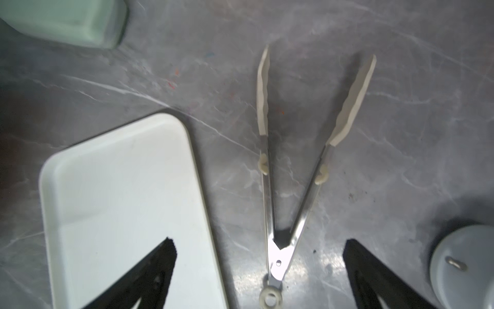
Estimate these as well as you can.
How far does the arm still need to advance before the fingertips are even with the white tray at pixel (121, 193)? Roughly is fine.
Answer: 12cm
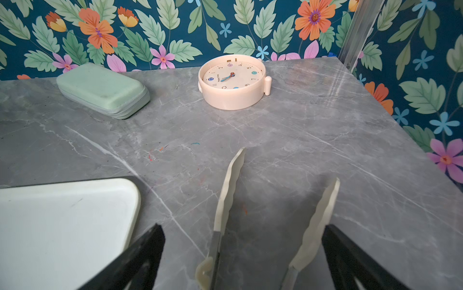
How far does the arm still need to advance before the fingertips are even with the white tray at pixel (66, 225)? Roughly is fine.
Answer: 6cm
